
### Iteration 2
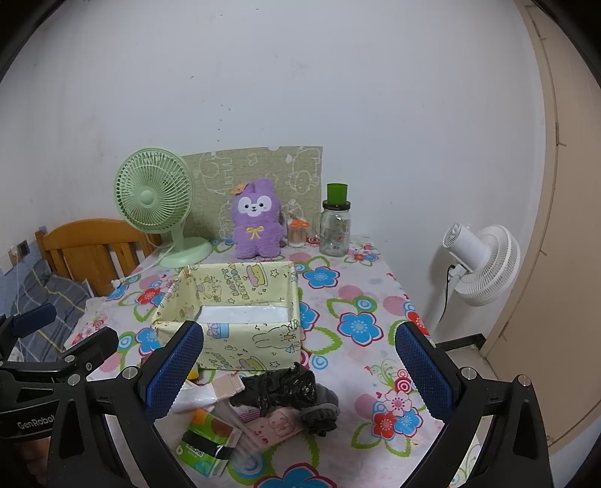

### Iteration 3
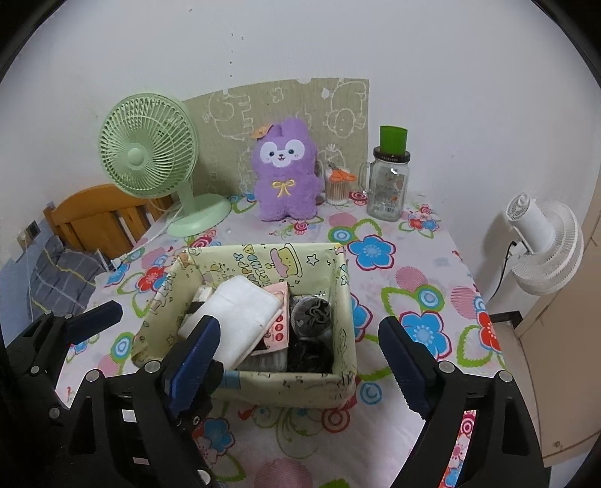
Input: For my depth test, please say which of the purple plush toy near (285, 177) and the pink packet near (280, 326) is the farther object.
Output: the purple plush toy
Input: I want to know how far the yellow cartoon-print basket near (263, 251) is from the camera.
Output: 0.261 metres
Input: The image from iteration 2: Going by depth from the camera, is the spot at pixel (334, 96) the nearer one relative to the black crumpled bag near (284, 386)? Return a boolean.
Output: false
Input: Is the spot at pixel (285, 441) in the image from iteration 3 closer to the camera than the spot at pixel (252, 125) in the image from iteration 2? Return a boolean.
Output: true
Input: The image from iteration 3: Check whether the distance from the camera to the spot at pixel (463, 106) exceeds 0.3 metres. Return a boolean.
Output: true
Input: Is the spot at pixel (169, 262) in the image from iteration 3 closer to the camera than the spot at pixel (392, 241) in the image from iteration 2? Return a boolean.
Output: true
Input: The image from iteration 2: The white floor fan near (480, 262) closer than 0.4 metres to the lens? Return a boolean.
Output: false
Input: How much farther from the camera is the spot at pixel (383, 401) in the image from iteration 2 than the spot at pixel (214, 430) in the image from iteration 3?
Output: 0.061 metres
